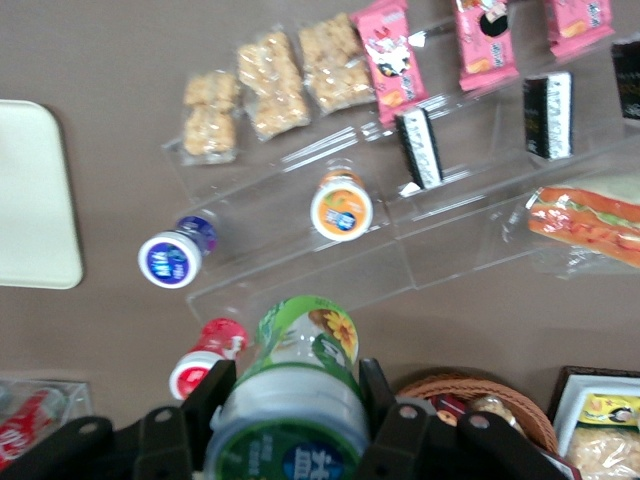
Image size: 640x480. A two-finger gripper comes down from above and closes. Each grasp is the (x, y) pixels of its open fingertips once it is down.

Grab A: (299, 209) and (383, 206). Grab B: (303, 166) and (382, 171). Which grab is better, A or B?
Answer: A

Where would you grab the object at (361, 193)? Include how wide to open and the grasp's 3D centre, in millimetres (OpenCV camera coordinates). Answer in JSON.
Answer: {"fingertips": [[303, 203], [379, 206]], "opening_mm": 75, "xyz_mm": [16, -35, 379]}

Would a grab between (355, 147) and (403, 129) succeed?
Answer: No

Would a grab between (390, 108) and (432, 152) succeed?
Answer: No

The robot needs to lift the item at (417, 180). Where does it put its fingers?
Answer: [[390, 155], [441, 138]]

